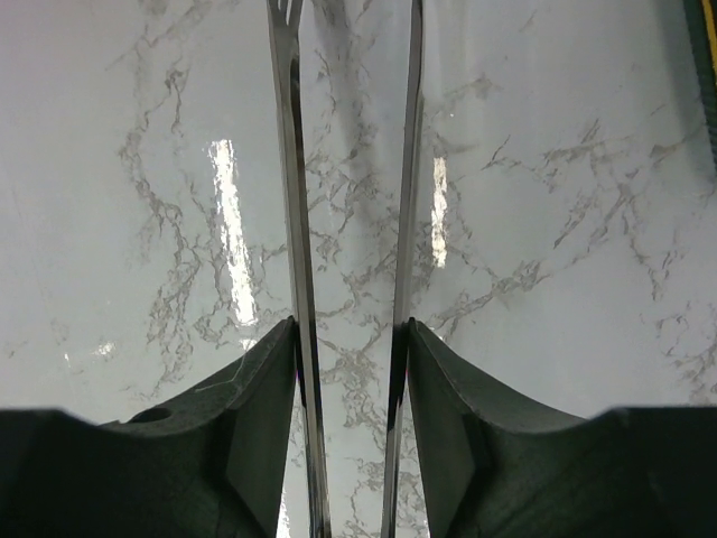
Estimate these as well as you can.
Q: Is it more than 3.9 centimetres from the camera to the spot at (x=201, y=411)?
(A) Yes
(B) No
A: A
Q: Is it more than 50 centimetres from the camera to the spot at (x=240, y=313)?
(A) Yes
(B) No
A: B
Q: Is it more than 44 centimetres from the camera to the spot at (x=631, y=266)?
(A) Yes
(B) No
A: B
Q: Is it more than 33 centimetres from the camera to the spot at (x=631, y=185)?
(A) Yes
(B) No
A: B
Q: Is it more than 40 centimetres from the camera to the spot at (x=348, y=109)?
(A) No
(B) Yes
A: A
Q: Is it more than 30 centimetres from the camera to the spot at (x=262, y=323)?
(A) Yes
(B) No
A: B
